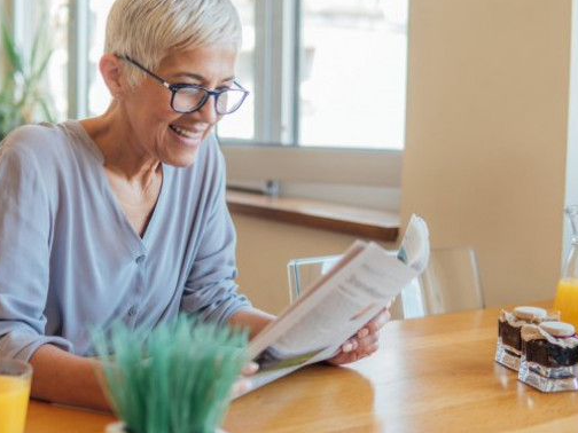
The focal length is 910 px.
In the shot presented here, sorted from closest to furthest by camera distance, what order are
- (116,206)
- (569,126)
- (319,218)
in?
(116,206), (569,126), (319,218)

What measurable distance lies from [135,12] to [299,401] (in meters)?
0.62

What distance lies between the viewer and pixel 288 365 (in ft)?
3.80

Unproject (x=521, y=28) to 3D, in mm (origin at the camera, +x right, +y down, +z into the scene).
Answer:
(509, -413, 2004)

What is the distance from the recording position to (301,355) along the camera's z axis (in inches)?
45.1

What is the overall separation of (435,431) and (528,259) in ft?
3.43

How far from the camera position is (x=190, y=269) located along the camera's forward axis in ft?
5.25

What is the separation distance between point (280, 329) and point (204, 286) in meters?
0.59

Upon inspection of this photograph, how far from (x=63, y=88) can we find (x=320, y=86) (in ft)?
6.54

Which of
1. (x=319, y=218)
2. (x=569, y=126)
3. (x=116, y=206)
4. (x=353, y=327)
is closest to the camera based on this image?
(x=353, y=327)

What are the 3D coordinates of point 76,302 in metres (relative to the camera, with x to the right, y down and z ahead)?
(-0.33, 0.13, 1.41)

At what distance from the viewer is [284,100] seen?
300 centimetres

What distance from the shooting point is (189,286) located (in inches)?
62.8

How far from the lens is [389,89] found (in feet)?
8.82

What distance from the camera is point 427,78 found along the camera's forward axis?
2.25 meters

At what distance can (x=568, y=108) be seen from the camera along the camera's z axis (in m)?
1.93

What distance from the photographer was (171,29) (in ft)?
4.31

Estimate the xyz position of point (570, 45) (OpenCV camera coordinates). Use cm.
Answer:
(59, -36, 191)

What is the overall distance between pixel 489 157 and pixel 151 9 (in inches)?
40.8

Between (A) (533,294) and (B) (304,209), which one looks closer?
(A) (533,294)

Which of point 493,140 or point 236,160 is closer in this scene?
point 493,140

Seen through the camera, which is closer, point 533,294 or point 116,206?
point 116,206

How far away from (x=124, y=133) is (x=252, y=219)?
1499 millimetres
